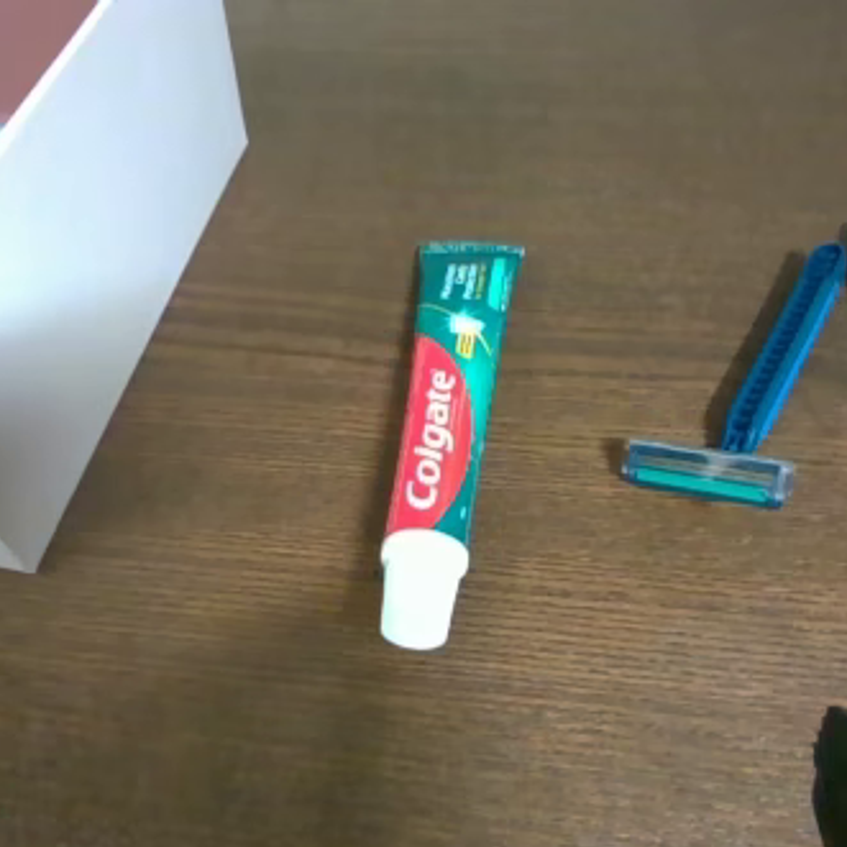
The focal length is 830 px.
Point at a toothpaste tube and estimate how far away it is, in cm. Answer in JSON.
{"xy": [467, 269], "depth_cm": 25.9}
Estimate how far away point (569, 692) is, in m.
0.197
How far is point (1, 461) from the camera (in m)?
0.198
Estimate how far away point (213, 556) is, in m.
0.221
